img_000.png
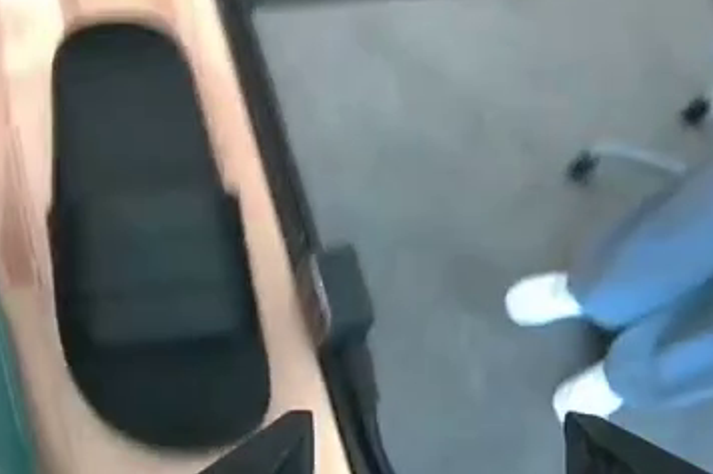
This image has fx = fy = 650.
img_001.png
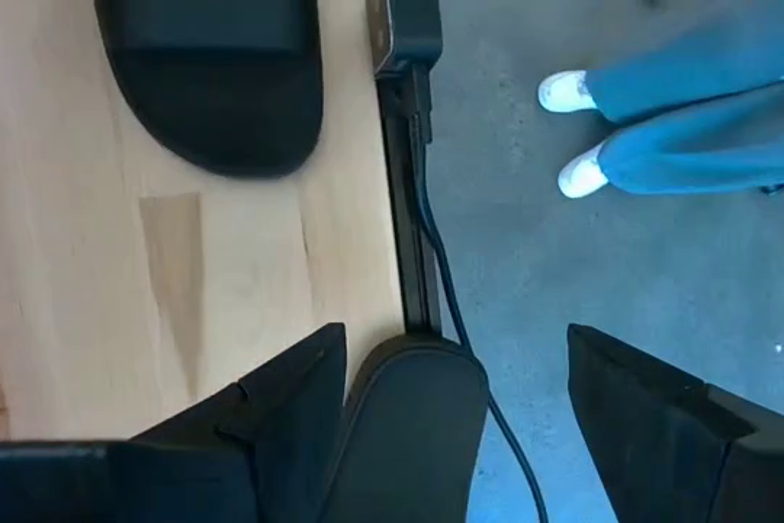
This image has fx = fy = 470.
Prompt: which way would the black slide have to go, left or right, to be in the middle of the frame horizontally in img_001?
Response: right

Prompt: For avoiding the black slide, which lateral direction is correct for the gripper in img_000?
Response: right

